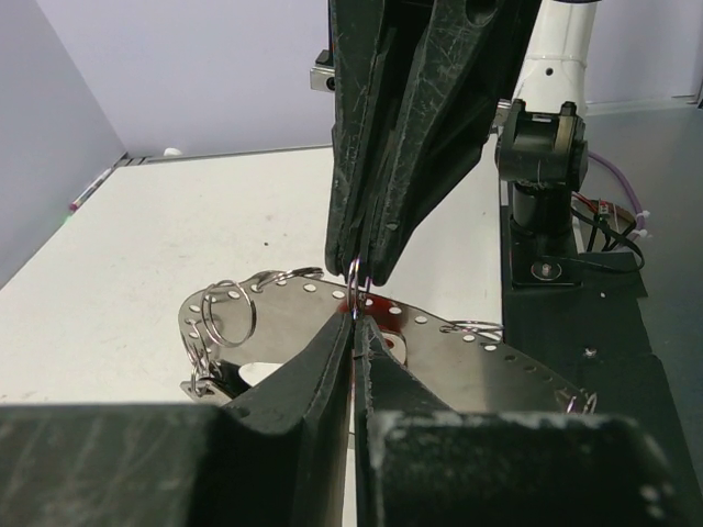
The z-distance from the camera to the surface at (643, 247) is 50 cm.
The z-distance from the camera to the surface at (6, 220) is 76 cm.
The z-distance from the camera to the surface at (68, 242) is 77 cm.
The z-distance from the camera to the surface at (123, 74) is 88 cm.
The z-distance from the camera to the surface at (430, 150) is 14 cm.
